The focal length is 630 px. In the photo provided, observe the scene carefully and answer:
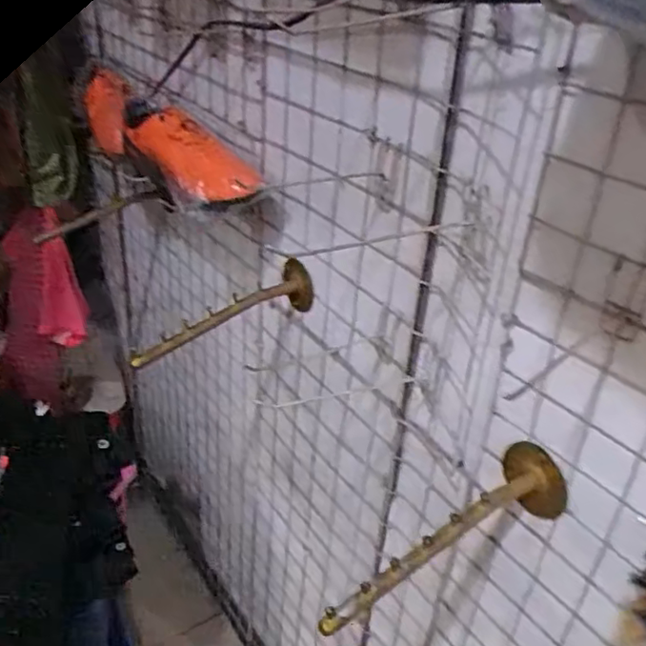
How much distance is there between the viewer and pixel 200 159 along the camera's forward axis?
2.599 ft

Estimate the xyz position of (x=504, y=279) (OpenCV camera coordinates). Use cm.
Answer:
(16.3, -3.9, 56.9)

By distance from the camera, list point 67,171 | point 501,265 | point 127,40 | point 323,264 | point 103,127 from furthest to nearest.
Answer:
point 67,171 > point 127,40 > point 103,127 > point 323,264 > point 501,265

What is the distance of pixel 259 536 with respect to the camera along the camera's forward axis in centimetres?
125.9

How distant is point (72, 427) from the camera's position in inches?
44.24

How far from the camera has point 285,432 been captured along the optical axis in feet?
3.40

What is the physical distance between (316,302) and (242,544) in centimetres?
73.1

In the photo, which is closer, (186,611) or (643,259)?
(643,259)

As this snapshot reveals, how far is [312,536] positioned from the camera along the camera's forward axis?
3.498 feet

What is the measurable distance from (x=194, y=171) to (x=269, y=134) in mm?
117

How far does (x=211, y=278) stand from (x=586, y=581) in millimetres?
763

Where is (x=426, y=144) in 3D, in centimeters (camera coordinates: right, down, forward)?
(9.9, -17.1, 60.4)

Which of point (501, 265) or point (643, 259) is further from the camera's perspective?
point (501, 265)

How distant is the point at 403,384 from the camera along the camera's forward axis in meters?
0.73

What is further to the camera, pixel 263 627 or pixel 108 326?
pixel 108 326

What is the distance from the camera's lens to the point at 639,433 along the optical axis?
508mm

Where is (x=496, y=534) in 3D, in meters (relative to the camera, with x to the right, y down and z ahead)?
(0.187, 0.228, 0.679)

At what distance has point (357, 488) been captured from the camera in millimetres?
892

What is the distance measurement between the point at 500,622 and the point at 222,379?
0.67 m

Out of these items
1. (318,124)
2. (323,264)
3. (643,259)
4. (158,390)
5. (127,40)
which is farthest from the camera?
(158,390)

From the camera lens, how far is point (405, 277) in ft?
2.25

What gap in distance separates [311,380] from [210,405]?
0.44 metres

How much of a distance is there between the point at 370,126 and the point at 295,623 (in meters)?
0.96
